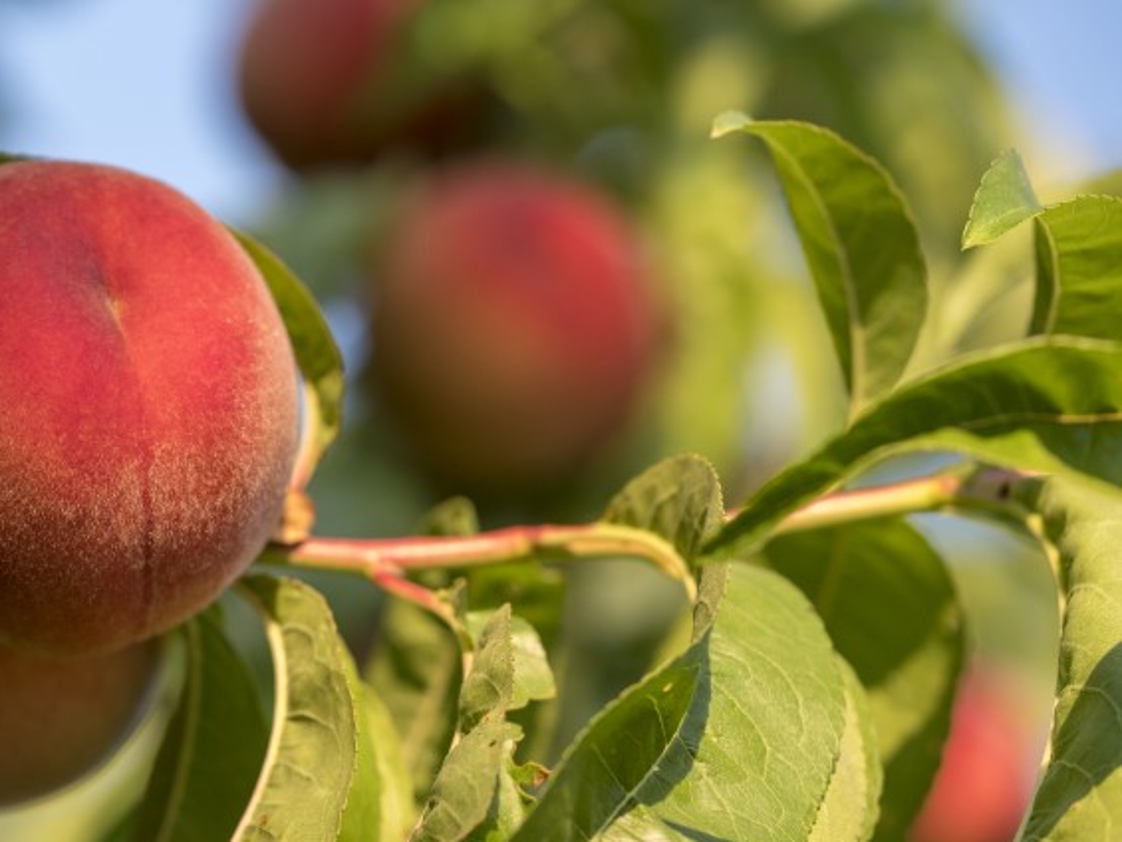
**Report the depth value at the green leaf at column 852, row 249. Answer in centimeters. Round it. Answer in JSON.**
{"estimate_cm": 46}

